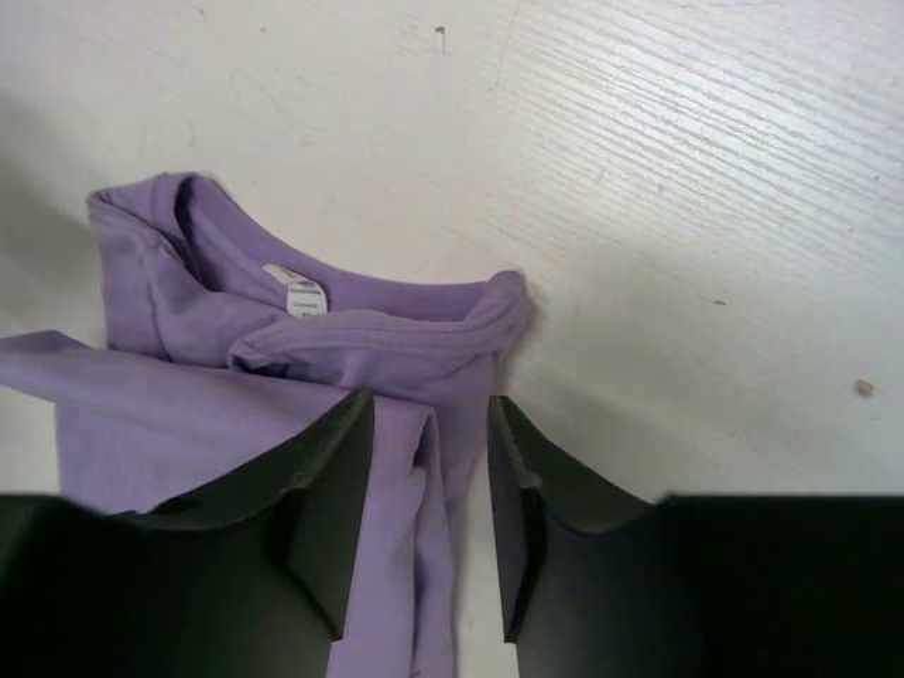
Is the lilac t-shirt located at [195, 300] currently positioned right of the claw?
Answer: no
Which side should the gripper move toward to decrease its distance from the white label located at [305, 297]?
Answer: left
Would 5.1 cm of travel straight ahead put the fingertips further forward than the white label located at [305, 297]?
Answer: no
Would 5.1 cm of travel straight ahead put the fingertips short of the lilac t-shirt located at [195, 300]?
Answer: yes
